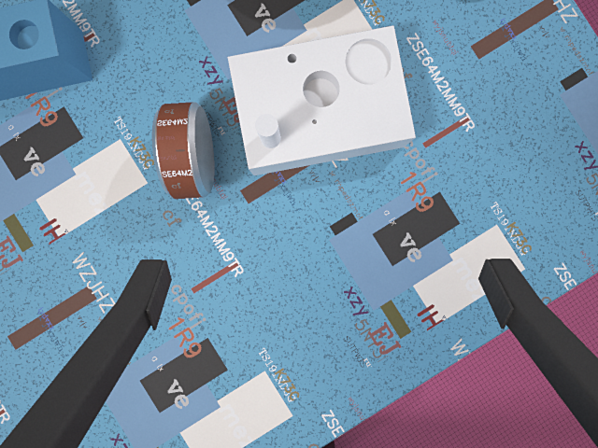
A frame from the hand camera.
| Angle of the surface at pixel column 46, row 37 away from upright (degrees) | 90 |
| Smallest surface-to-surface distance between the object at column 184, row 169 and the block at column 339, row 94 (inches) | 1.2 |
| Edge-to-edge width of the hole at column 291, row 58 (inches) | 0.3 |
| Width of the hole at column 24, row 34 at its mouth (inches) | 1.0 |
